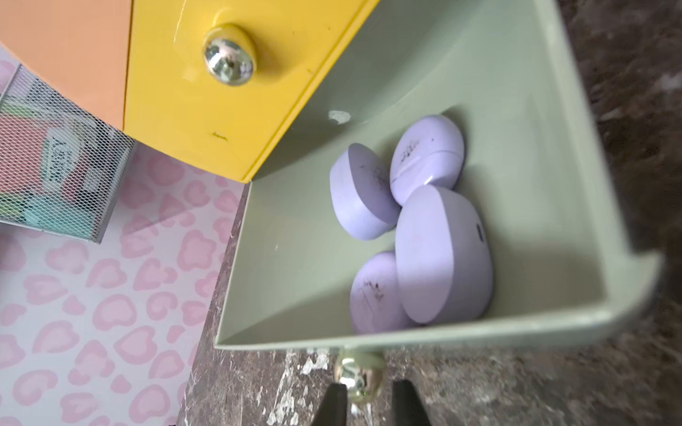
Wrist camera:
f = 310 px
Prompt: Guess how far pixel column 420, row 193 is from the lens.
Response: roughly 14.2 cm

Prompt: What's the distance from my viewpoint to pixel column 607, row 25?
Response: roughly 13.9 cm

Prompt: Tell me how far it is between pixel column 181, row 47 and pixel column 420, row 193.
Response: roughly 12.1 cm

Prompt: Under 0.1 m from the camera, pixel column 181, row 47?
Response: no

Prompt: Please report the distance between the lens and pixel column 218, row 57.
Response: roughly 12.9 cm

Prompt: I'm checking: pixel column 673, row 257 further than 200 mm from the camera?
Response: no

